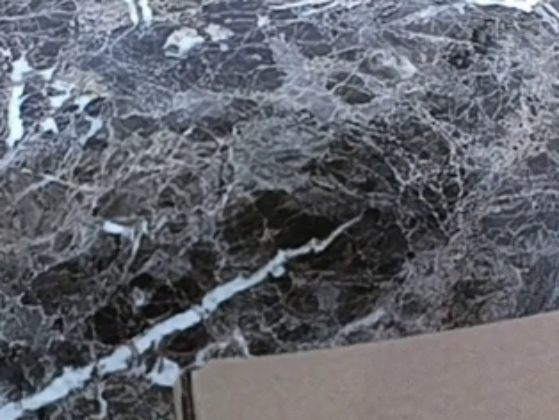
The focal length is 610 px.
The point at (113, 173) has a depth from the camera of 8.5 inches.
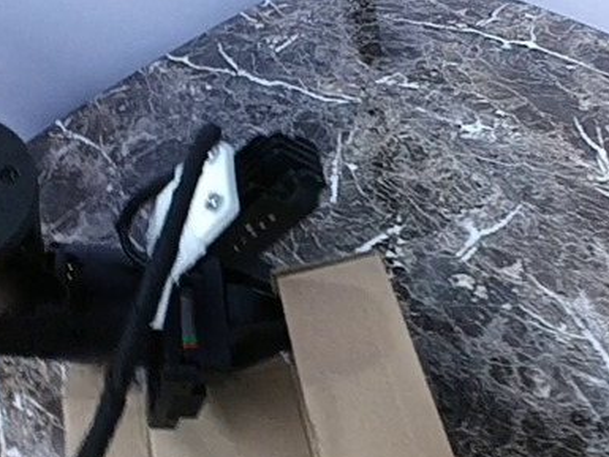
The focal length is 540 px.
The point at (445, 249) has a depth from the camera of 14.6 inches.
